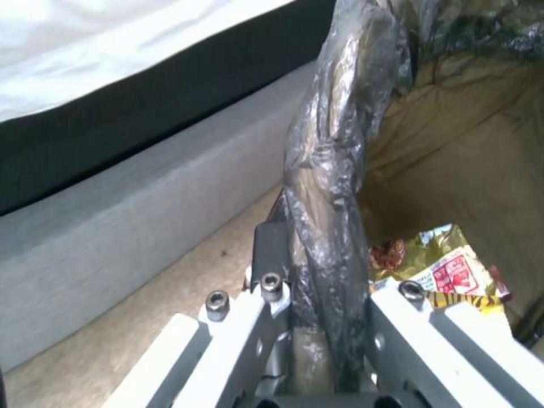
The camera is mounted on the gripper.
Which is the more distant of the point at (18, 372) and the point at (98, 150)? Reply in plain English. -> Of the point at (18, 372) and the point at (98, 150), the one with the larger depth is the point at (18, 372).
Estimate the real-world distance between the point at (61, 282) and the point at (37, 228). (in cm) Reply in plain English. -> The straight-line distance between the point at (61, 282) and the point at (37, 228) is 6.8 centimetres.
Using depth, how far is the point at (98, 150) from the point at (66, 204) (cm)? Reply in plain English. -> Measured point to point, the point at (98, 150) and the point at (66, 204) are 6.0 centimetres apart.
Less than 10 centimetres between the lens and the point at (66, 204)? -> no
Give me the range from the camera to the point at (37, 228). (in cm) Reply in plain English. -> The distance from the camera to the point at (37, 228) is 30.6 centimetres.
